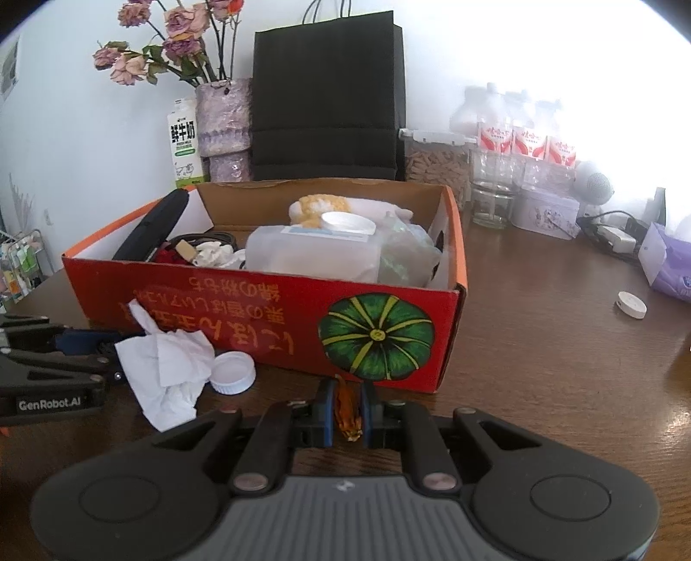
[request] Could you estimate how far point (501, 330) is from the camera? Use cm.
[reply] 22.9 centimeters
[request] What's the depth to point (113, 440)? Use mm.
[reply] 146 millimeters
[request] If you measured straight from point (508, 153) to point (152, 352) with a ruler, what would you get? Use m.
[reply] 0.546 meters
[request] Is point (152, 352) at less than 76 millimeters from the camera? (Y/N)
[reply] N
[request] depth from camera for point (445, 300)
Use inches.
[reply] 5.5 inches
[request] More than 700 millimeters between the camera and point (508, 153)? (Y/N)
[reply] N
